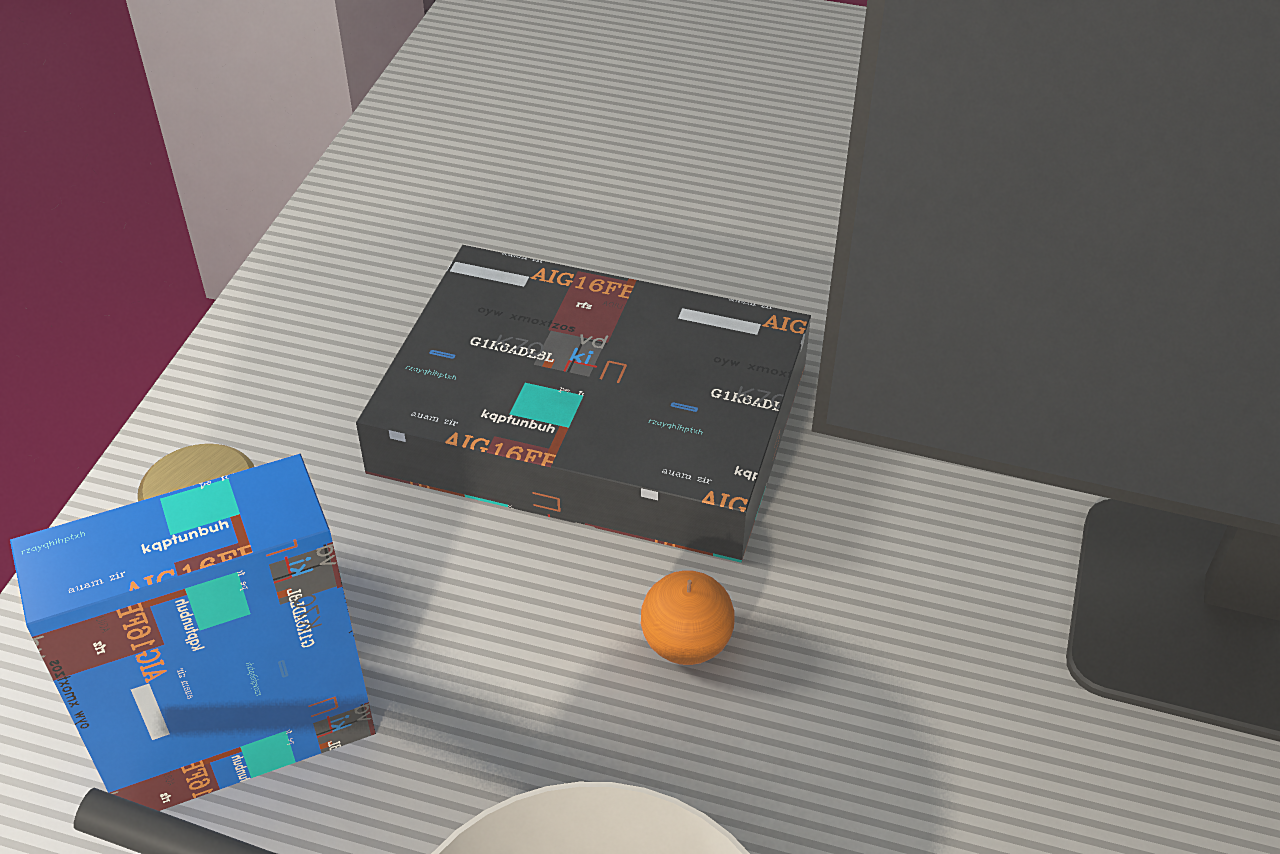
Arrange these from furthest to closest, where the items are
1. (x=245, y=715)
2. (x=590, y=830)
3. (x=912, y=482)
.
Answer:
1. (x=912, y=482)
2. (x=245, y=715)
3. (x=590, y=830)

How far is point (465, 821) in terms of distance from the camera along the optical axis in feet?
2.950

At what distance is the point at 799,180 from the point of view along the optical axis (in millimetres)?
1336

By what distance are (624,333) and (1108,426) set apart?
368 millimetres

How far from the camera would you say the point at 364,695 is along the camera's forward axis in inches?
35.72

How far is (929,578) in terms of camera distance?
3.374ft

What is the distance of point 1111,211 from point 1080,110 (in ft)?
0.213

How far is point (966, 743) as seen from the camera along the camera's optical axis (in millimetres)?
939

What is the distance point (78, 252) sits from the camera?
241.0 cm

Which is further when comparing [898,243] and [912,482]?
[912,482]

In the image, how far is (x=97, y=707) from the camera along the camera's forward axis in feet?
2.674

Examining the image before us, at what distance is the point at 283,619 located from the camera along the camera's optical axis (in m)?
0.828

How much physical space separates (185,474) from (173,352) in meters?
1.380

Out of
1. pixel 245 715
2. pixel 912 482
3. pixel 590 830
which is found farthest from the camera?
pixel 912 482

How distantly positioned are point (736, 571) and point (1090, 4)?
45.9 cm

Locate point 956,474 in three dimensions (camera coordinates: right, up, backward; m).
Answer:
(0.232, -0.035, -1.095)

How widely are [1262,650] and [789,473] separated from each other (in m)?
0.338

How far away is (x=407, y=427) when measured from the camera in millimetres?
1047

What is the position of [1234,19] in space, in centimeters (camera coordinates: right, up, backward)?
(28.1, 19.2, -70.7)

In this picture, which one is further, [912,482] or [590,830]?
[912,482]

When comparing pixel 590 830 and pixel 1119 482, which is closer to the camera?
pixel 590 830

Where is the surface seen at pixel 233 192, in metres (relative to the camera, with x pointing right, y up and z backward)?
(-0.584, 0.337, -2.150)

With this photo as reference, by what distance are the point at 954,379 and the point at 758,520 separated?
20.6 cm
